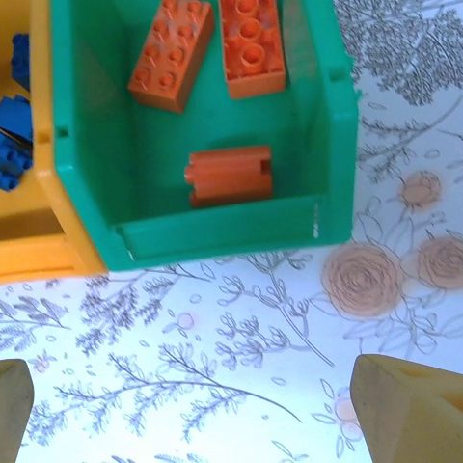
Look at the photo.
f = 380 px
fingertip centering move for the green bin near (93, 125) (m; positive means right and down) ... (-0.045, -0.041)
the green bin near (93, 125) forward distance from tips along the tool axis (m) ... 0.116
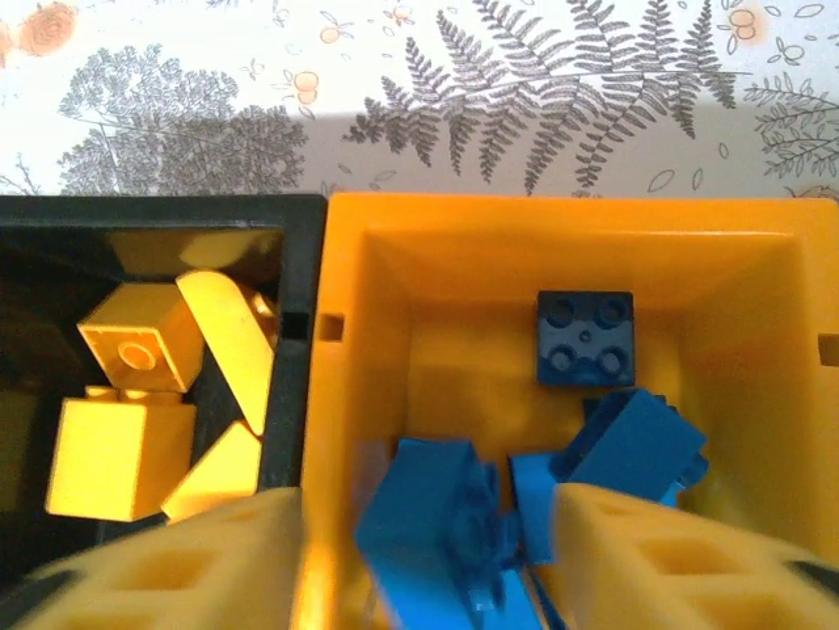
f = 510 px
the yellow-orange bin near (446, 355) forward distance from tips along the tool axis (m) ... 0.100
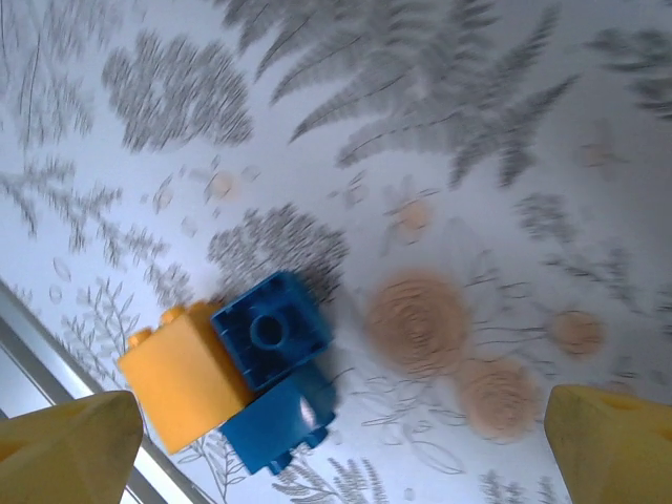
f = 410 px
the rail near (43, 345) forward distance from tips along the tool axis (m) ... 0.078
